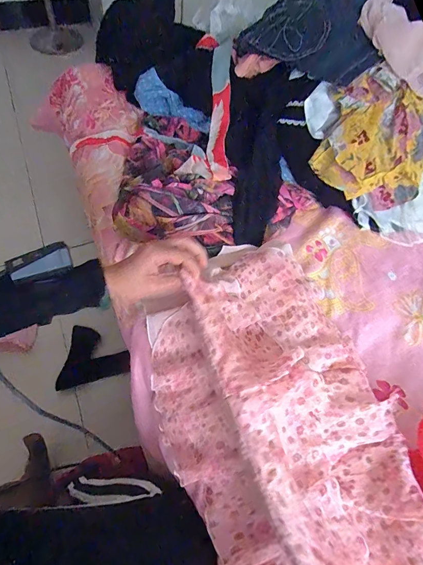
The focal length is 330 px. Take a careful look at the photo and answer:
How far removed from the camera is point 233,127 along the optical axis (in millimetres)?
676

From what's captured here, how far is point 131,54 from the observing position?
870 millimetres

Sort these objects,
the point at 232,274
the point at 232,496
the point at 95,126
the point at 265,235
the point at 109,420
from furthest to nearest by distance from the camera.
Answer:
the point at 109,420
the point at 95,126
the point at 265,235
the point at 232,274
the point at 232,496

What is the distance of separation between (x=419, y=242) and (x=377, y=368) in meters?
0.294

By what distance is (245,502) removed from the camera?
0.410m

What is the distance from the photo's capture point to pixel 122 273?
1.433ft

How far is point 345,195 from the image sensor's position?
2.150 ft

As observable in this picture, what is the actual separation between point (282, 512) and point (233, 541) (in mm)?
114

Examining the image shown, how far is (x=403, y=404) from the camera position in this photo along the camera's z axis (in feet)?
1.648

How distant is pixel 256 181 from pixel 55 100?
60.8cm

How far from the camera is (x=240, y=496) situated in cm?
41.2

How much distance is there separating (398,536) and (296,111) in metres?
0.665

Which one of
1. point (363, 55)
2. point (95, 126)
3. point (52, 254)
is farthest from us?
point (95, 126)

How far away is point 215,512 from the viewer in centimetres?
41.2

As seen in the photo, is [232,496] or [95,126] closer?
[232,496]

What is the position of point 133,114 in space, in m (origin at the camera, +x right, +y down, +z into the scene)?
(-0.189, -0.404, 0.766)

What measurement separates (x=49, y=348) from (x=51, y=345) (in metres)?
0.011

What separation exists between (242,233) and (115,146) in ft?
1.221

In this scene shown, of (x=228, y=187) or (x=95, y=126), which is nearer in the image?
(x=228, y=187)

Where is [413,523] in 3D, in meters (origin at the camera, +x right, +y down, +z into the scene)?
(0.211, 0.254, 0.380)

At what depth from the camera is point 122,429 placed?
831 mm

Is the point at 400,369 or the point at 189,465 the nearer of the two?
the point at 189,465

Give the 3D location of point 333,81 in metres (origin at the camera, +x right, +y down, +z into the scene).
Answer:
(0.231, -0.382, 0.639)
